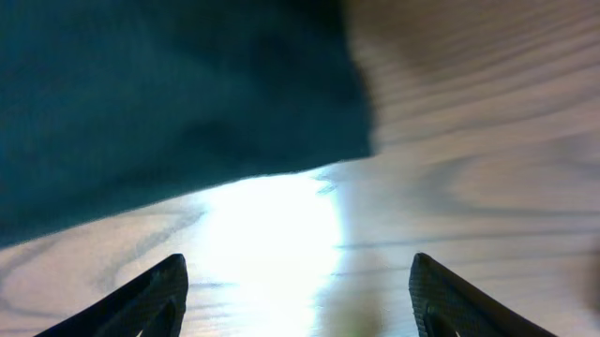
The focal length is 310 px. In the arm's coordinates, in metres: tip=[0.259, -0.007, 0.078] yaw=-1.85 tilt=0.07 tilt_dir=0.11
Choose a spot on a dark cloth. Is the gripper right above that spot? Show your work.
Dark cloth: pixel (173, 96)
Spot straight below the gripper: (301, 170)
Offset right in the image ≈ -0.071 m
Offset up in the image ≈ 0.042 m
Image right, in the arm's axes = (cos(yaw), sin(yaw)) = (cos(-1.85), sin(-1.85)) = (-0.276, -0.961)
Image up, in the arm's axes = (-sin(yaw), cos(yaw)) = (0.961, -0.276)
Move = offset right × image right + offset up × image up = -0.071 × (-0.276, -0.961) + 0.042 × (0.961, -0.276) = (0.060, 0.057) m
Target = tip + move = (0.259, -0.007) + (0.060, 0.057) = (0.319, 0.050) m
Length of the move = √(0.060² + 0.057²) = 0.083 m
Lined up (within 0.02 m)? 0.083 ≥ 0.02, so no
